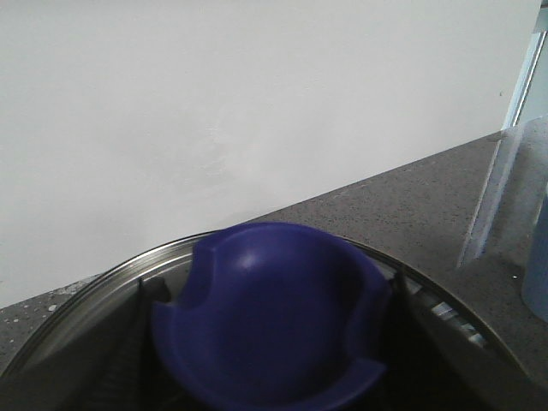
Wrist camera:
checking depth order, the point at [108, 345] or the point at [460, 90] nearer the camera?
point at [108, 345]

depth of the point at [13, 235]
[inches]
13.1

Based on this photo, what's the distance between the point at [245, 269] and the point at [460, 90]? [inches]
21.5

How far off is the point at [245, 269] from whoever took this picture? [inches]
4.6

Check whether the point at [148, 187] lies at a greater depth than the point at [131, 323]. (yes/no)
Yes.

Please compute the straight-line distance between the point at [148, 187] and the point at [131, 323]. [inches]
12.5

